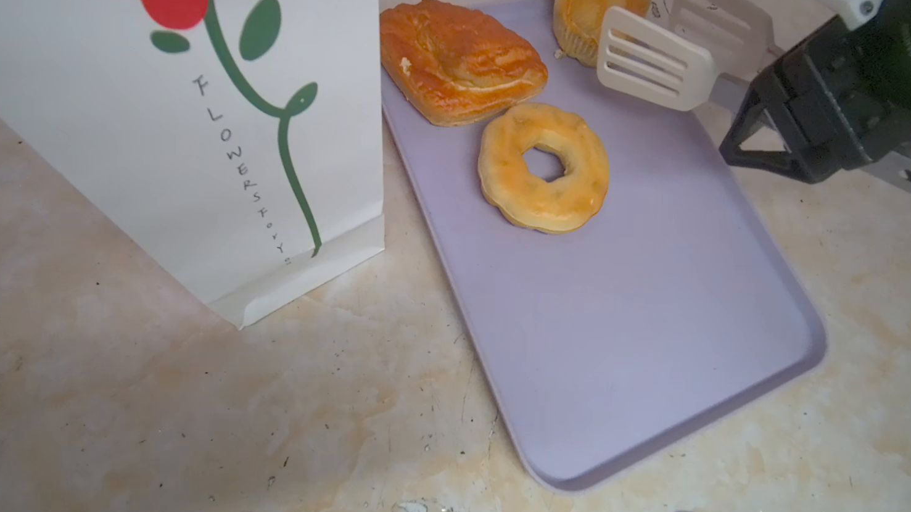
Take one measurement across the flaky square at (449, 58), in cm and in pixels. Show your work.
True size ≈ 9.9 cm
Opposite edges: (396, 83), (510, 30)
Apparent size = √((510 - 396)² + (83 - 30)²) = 126 px
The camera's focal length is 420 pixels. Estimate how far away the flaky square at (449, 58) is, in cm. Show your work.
Depth = focal length × true size / apparent size = 420 × 9.9 / 126 = 33.0 cm
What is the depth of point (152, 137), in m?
0.131
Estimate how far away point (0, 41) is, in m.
0.093
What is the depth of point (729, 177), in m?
0.361
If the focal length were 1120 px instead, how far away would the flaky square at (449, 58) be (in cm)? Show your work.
Depth = focal length × true size / apparent size = 1120 × 9.9 / 126 = 88.0 cm
